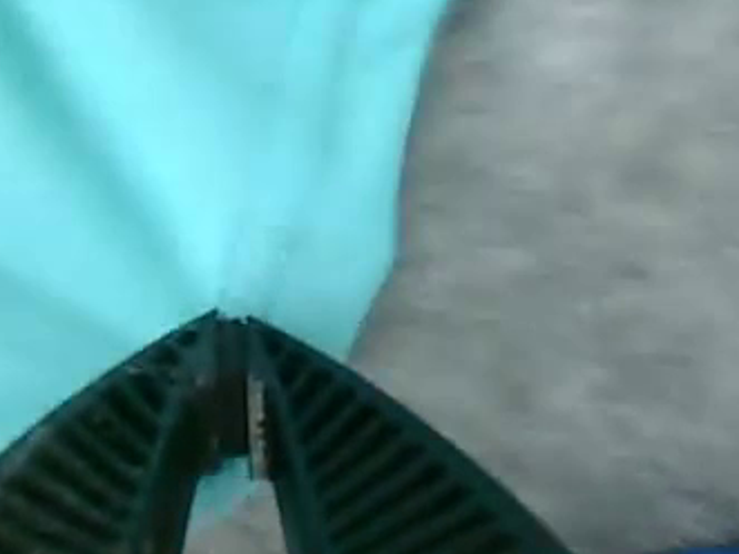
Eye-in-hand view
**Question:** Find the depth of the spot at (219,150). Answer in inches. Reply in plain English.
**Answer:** The z-distance from the camera to the spot at (219,150) is 5.4 inches.

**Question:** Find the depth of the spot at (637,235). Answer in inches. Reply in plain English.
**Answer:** The z-distance from the camera to the spot at (637,235) is 6.4 inches.

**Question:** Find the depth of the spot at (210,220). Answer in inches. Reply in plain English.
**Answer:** The z-distance from the camera to the spot at (210,220) is 5.5 inches.

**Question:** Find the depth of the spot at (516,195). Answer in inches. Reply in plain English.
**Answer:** The z-distance from the camera to the spot at (516,195) is 6.1 inches.

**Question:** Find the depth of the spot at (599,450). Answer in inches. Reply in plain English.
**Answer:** The z-distance from the camera to the spot at (599,450) is 7.0 inches.

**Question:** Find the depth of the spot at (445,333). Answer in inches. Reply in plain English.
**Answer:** The z-distance from the camera to the spot at (445,333) is 6.5 inches.

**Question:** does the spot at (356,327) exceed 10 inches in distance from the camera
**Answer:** no

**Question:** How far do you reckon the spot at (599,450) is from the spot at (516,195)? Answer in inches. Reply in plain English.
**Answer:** Taking depth into account, the spot at (599,450) and the spot at (516,195) are 2.0 inches apart.

